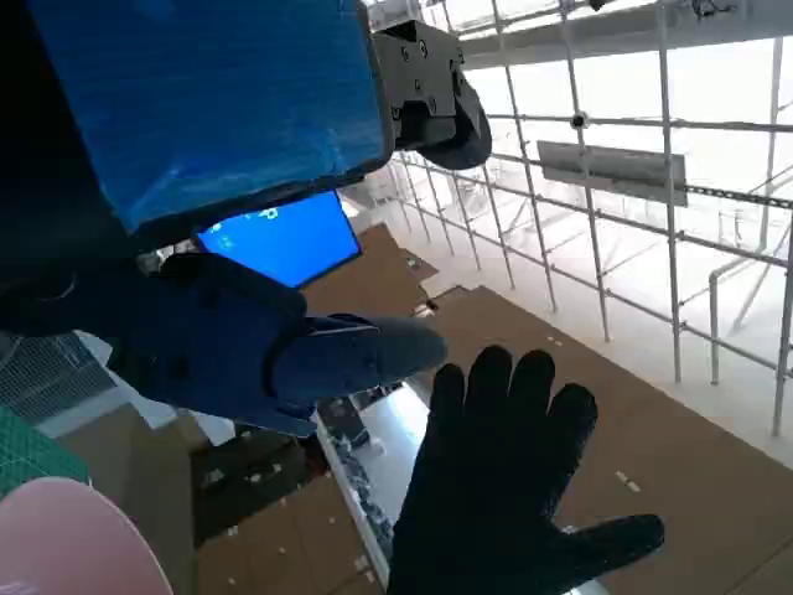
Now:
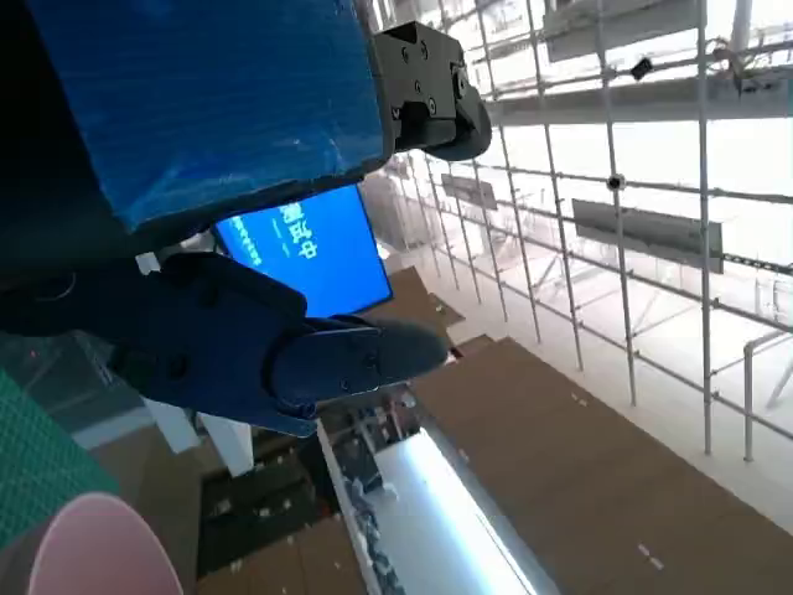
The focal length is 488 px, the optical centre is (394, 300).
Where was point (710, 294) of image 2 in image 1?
[675, 227]
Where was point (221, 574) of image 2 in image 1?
[218, 540]
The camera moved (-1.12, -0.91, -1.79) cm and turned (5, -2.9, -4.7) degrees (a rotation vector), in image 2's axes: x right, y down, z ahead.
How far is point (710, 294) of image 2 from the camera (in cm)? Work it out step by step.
Match in image 1: (675, 227)
Lens distortion: small
With the camera's turn undone = (675, 227) rotated by (-5, 2.9, 4.7) degrees = (710, 293)
Shift in y = 293 - 294 = -1 px, too small to triangulate
Estimated depth ≈ 280.7 cm
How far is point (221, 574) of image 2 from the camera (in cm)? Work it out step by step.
Match in image 1: (218, 540)
Lens distortion: small
With the camera's turn undone = (218, 540) rotated by (-5, 2.9, 4.7) degrees = (217, 575)
Shift in x = 217 - 221 = -4 px, too small to triangulate
Estimated depth ≈ 239.5 cm
